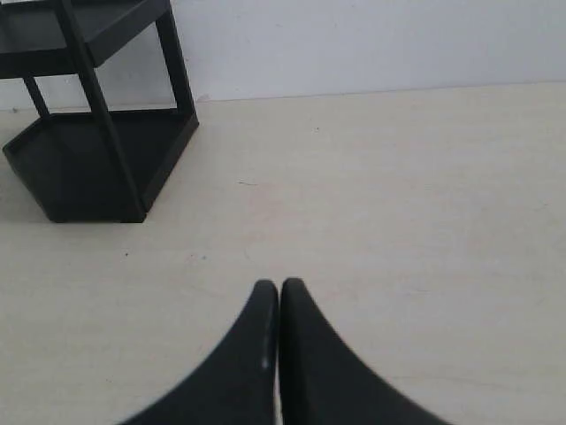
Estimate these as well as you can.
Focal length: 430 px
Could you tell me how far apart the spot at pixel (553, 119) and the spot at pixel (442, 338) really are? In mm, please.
368 mm

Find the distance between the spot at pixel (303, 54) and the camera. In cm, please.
63.6 cm

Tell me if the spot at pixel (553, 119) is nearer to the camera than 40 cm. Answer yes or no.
no

